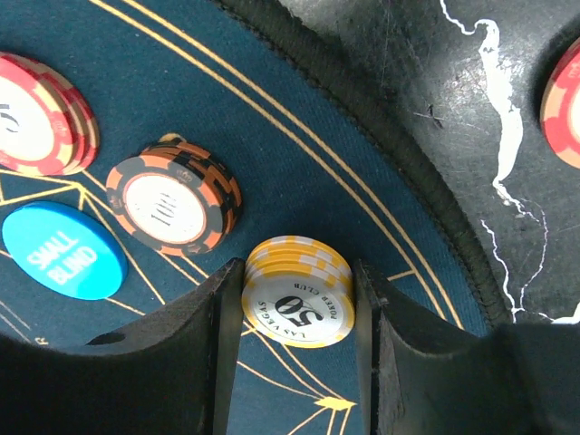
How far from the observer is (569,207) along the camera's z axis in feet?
0.392

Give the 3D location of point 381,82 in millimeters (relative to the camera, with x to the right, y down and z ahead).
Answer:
(26, -39, 110)

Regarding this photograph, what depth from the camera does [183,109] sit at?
12.3 centimetres

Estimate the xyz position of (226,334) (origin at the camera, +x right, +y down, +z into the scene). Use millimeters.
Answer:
(-18, 33, 113)

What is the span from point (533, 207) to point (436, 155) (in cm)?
3.8

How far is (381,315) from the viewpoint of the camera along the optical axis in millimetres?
90

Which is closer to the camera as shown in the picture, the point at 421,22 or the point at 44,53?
the point at 421,22

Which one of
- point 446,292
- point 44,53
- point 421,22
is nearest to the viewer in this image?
point 421,22

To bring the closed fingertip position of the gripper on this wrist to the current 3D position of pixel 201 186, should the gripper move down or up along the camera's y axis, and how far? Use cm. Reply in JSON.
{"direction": "up", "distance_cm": 2.9}

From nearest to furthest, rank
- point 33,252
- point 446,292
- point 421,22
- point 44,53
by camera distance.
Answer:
1. point 421,22
2. point 44,53
3. point 446,292
4. point 33,252

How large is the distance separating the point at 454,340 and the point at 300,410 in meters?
0.170

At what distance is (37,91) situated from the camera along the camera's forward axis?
119mm

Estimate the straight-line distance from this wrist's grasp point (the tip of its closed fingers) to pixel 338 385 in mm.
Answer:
80

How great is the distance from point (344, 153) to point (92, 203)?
3.89 inches

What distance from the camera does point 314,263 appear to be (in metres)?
0.127

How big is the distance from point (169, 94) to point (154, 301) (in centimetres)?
10.1

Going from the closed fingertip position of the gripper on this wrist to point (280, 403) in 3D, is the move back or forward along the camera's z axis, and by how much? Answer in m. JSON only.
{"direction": "forward", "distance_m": 0.065}

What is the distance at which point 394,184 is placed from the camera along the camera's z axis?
0.123 m

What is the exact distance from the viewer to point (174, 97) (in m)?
0.122

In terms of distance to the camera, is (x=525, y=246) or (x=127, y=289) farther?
(x=127, y=289)

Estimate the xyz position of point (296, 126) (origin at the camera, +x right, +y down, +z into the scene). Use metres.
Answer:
(0.002, -0.027, 0.119)

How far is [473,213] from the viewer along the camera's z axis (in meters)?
0.128

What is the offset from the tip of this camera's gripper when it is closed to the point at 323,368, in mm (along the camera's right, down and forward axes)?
(13, 53, 37)

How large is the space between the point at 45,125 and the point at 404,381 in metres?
0.126

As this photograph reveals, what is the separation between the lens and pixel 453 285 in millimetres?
140

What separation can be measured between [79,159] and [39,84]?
2.5cm

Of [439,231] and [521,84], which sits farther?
[439,231]
